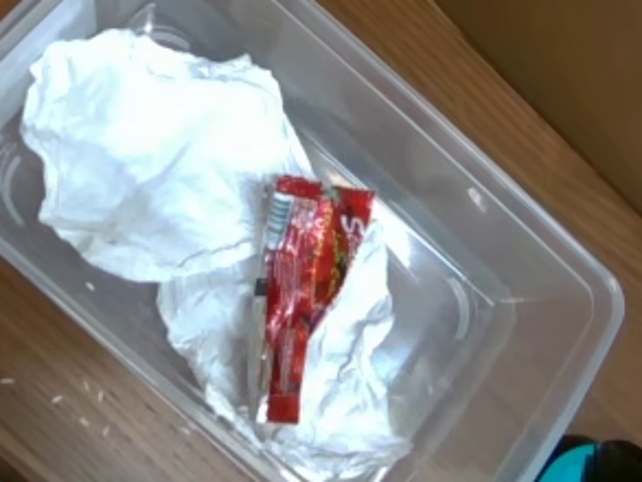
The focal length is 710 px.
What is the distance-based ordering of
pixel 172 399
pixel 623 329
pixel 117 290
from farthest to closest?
pixel 623 329 → pixel 117 290 → pixel 172 399

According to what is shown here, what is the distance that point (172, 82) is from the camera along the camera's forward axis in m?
0.394

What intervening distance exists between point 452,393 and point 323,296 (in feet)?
0.383

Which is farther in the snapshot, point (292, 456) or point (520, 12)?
point (520, 12)

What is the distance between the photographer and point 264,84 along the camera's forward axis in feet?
1.337

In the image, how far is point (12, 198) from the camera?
0.380m

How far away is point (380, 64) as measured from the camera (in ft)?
1.168

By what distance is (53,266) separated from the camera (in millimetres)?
386

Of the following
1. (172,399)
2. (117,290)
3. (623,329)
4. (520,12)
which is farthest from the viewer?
(623,329)

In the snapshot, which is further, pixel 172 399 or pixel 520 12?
pixel 520 12

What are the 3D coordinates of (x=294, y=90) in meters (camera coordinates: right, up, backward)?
(-0.017, 0.091, -0.431)

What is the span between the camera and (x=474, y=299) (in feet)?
1.533

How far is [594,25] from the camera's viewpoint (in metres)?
0.432

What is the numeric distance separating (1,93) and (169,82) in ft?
0.316

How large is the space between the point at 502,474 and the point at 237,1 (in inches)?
10.89

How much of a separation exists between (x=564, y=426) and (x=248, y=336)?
0.534 ft

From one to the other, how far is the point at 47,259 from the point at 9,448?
103mm

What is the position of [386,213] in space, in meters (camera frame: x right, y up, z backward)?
(0.040, 0.018, -0.456)

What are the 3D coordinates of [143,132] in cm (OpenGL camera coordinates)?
(-10.0, 6.1, -39.2)

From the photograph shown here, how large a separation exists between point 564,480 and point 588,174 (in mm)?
206

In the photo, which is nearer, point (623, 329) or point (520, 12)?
point (520, 12)

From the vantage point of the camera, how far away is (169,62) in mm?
391

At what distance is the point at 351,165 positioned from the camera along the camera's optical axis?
0.447 metres
